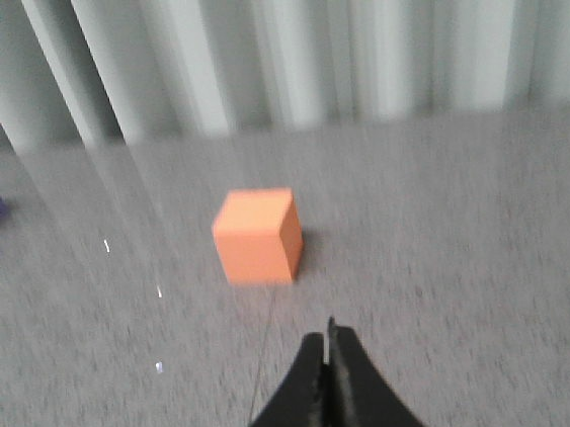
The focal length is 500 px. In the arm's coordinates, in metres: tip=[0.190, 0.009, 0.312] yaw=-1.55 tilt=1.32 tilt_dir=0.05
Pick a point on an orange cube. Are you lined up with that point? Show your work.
Orange cube: at (258, 236)
Where the gripper would land, going straight down: below the image
Offset right in the image ≈ -0.075 m
Offset up in the image ≈ 0.261 m
Image right, in the arm's axes = (cos(yaw), sin(yaw)) = (cos(-1.55), sin(-1.55)) = (0.021, -1.000)
Image up, in the arm's axes = (-sin(yaw), cos(yaw)) = (1.000, 0.021)
Move = offset right × image right + offset up × image up = -0.075 × (0.021, -1.000) + 0.261 × (1.000, 0.021) = (0.259, 0.080) m
Target = tip + move = (0.190, 0.009) + (0.259, 0.080) = (0.449, 0.089) m
Distance to move = √(0.259² + 0.080²) = 0.271 m
Lined up (within 0.02 m)? 0.271 ≥ 0.02, so no
